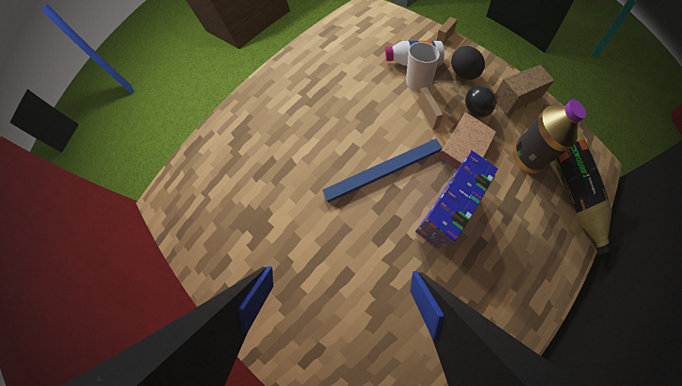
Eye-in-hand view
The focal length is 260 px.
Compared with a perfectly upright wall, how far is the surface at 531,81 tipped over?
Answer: Approximately 90°.
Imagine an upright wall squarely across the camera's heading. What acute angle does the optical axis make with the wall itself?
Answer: Approximately 19°.
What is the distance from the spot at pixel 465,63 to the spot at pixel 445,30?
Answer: Approximately 11.8 centimetres.
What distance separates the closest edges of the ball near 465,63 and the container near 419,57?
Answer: Approximately 4.3 centimetres.
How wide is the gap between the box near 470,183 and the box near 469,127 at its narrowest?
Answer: Approximately 1.0 centimetres.
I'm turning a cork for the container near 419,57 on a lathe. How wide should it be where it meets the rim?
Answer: Approximately 5.0 centimetres.
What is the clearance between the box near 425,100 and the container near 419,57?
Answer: Approximately 2.1 centimetres.
